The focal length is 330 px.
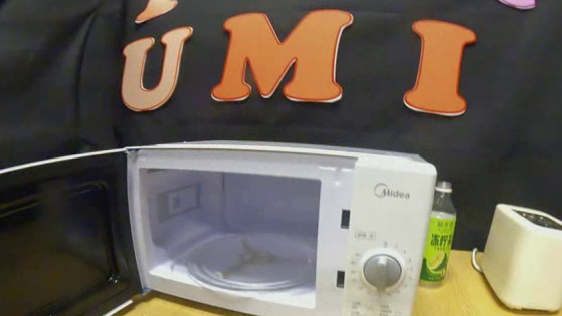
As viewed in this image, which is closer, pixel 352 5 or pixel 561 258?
pixel 561 258

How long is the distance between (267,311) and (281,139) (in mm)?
542

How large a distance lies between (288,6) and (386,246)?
0.796 meters

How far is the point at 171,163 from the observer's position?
40.5cm

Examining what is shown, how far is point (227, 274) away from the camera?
1.490ft

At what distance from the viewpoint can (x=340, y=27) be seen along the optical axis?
778 millimetres

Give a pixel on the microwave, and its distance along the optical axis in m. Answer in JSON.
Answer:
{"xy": [276, 234], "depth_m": 0.642}

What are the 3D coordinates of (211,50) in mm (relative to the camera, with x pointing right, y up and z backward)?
(-218, 361, -869)

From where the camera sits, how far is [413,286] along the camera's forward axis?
0.920ft

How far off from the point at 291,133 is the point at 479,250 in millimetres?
610

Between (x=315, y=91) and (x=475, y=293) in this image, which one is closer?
(x=475, y=293)

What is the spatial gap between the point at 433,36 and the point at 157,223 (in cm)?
77.5

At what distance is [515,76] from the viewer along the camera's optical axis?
25.39 inches

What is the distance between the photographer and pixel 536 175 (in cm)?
62.7

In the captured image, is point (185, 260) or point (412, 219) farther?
point (185, 260)

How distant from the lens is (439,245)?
1.585 feet

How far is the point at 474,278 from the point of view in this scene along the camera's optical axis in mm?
502

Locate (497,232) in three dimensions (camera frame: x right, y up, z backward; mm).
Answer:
(406, -145, -489)
